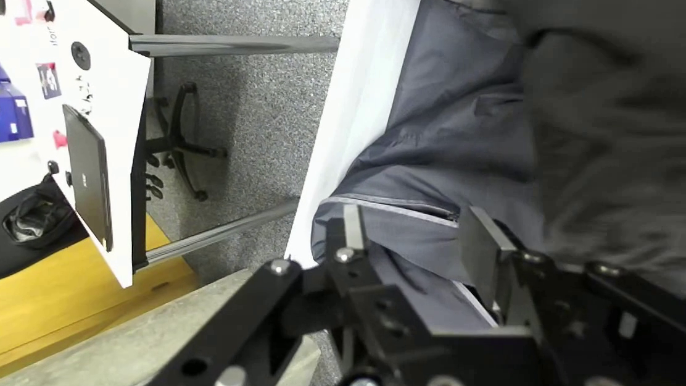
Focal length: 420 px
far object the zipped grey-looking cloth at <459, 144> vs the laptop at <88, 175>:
laptop
